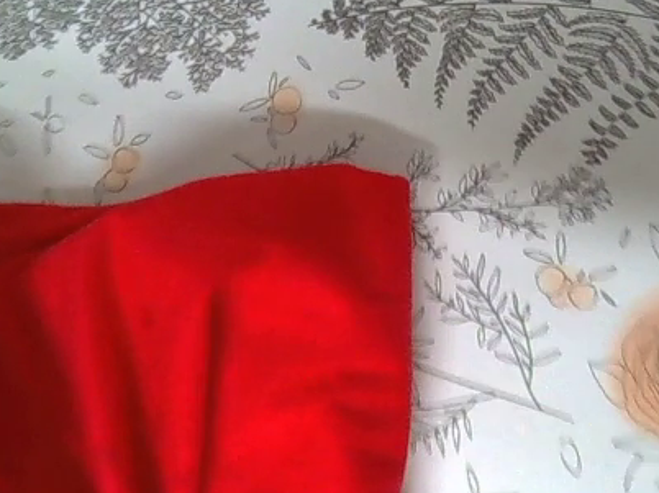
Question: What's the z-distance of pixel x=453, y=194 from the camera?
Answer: ~207 millimeters

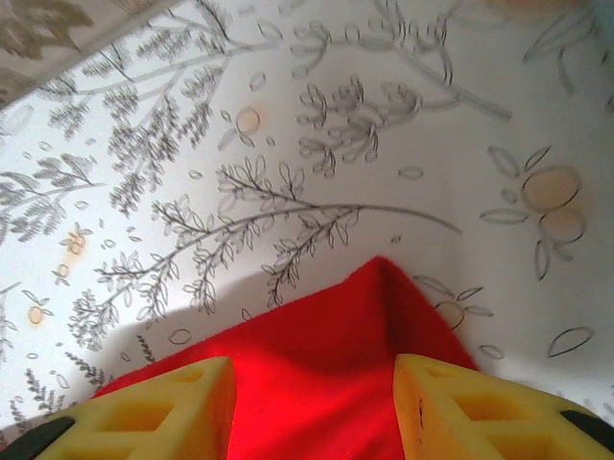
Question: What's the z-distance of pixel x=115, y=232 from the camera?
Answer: ~152 millimeters

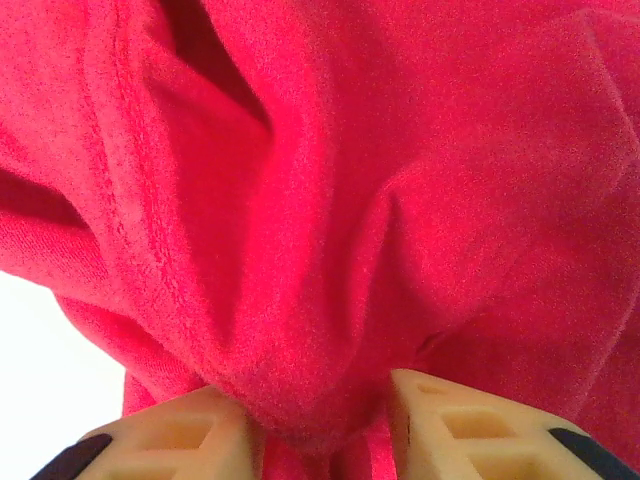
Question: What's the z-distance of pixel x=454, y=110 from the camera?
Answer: ~92 millimeters

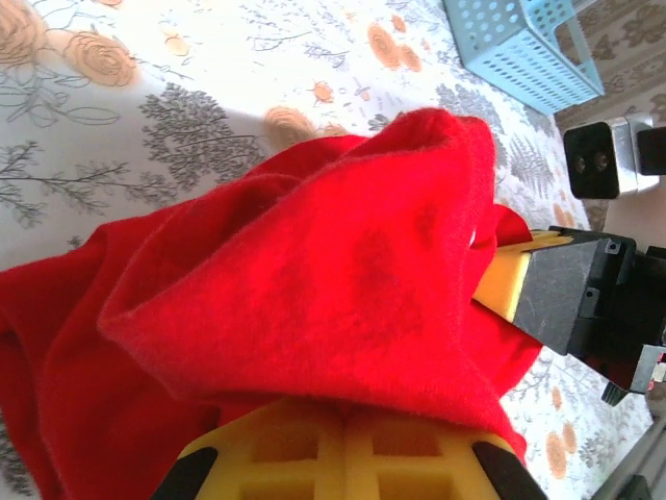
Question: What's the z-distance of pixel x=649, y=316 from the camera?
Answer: ~180 millimeters

